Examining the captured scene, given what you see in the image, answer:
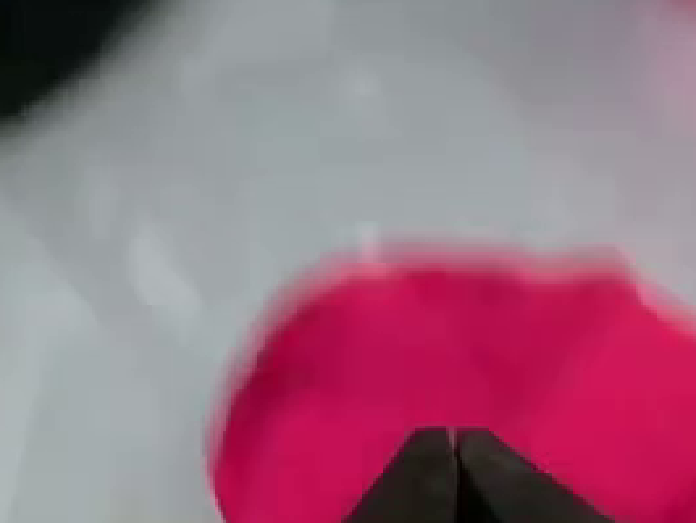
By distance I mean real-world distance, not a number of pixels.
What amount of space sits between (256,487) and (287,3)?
39.3 centimetres

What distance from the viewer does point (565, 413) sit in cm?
17.9

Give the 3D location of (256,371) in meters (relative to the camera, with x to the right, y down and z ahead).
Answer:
(-0.023, 0.028, 0.218)

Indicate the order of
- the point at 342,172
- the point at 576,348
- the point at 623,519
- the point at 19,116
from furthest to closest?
the point at 19,116
the point at 342,172
the point at 576,348
the point at 623,519

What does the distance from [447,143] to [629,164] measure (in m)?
0.08

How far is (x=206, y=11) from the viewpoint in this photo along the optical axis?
1.902 ft

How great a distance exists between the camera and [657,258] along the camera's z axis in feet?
0.85

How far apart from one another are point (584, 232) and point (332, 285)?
0.327 ft

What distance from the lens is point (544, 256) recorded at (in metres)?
0.28

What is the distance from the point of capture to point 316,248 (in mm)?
329

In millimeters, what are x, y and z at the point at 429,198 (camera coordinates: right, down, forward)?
(31, -24, 327)

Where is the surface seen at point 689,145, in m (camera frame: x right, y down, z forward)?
(0.118, -0.039, 0.291)

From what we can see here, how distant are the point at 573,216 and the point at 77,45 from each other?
1.330 feet

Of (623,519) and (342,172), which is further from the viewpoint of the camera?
(342,172)

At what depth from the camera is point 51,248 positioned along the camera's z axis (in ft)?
1.35

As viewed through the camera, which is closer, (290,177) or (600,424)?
(600,424)

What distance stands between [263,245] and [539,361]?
0.548 ft

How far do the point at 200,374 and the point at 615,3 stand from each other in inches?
9.61

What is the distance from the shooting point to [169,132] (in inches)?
18.12

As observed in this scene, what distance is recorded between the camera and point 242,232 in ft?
1.18

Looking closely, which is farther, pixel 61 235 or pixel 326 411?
pixel 61 235

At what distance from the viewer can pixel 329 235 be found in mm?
334

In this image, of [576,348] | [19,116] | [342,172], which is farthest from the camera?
[19,116]
